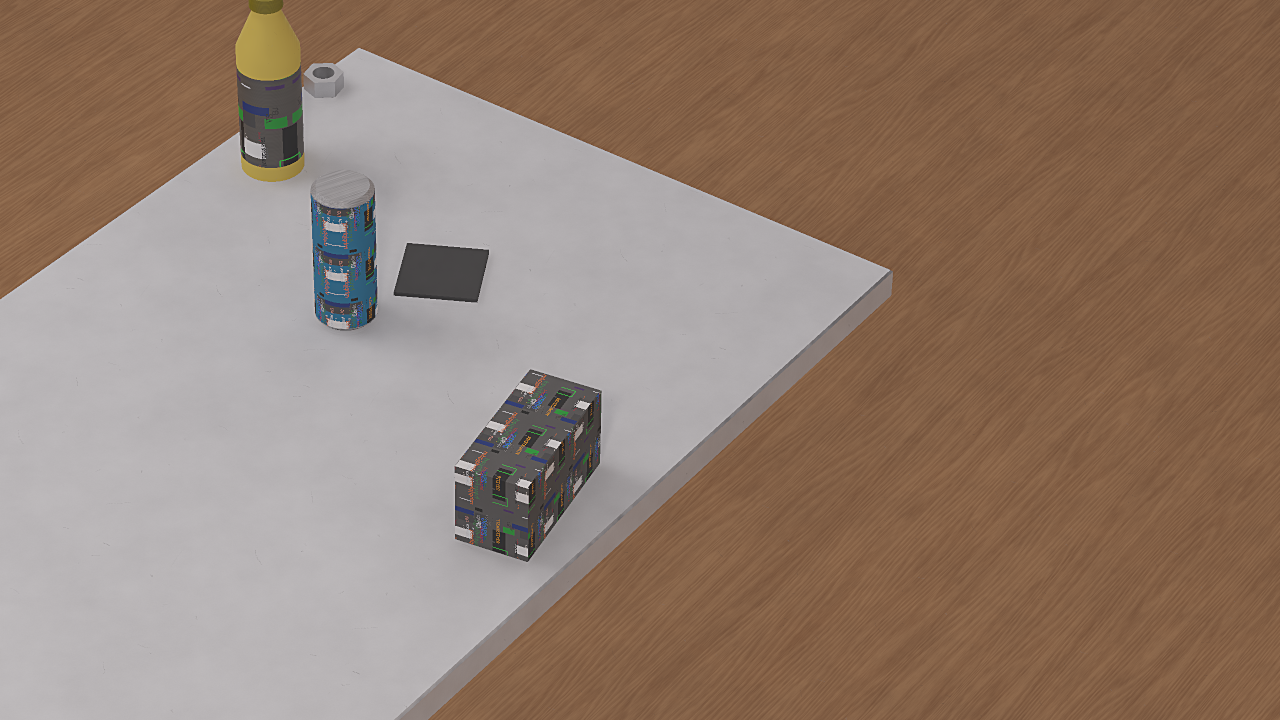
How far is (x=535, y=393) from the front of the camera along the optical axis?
2884mm

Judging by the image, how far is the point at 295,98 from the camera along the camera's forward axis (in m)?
3.20

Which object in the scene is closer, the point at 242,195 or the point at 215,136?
the point at 242,195

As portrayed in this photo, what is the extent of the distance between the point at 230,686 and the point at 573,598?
1278 mm

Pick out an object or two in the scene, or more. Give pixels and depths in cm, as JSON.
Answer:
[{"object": "bottle", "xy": [269, 94], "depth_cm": 317.9}, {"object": "nut", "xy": [323, 80], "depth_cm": 333.6}]

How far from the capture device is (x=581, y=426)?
2.87 meters

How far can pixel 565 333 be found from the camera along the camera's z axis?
10.080 feet

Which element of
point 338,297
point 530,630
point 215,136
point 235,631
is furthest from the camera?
point 215,136

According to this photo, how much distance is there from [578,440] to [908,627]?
1156mm

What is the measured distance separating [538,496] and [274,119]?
54.9cm

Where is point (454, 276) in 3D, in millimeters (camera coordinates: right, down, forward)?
(-159, -72, 3125)

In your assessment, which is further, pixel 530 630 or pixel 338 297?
pixel 530 630

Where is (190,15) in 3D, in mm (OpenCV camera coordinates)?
(-604, -463, 4884)

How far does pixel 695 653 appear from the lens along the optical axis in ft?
12.83

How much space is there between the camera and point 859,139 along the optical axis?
469.2cm

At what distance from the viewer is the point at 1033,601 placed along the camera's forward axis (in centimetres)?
399.1

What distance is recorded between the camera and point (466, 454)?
111.10 inches

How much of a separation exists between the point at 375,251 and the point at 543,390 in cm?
23.9
